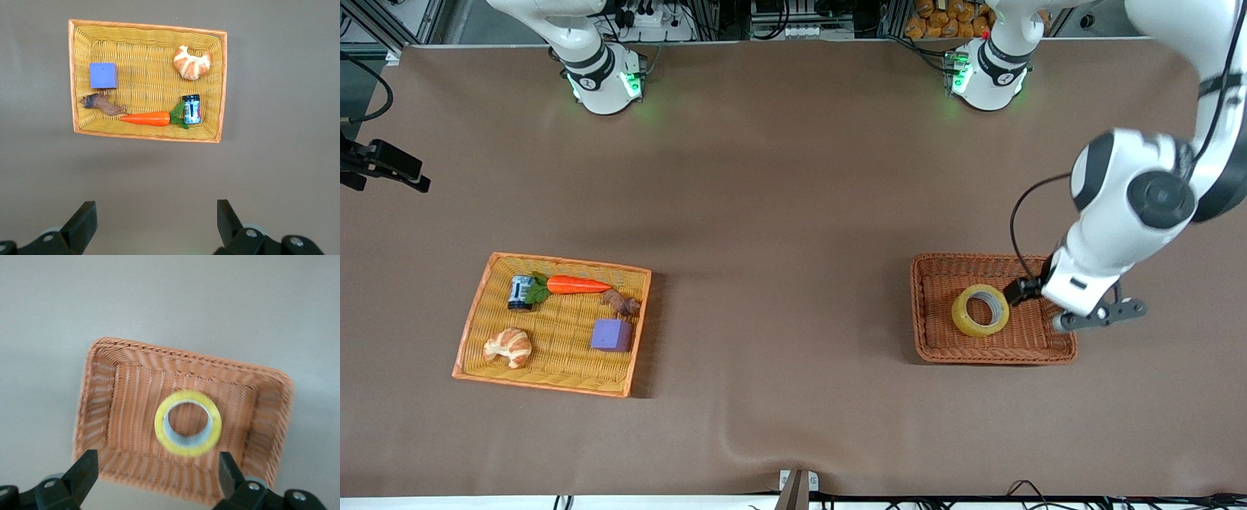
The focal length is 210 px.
1. What's the depth of the basket at column 105, row 413 in this frame?
about 402 millimetres
2. How far is it, along the gripper's heading, from the fingertips to the tape at column 187, row 423?
about 239 millimetres
3. Tell me the sideways distance I'd have to cover to line up with the basket at column 105, row 413.
left 119 millimetres
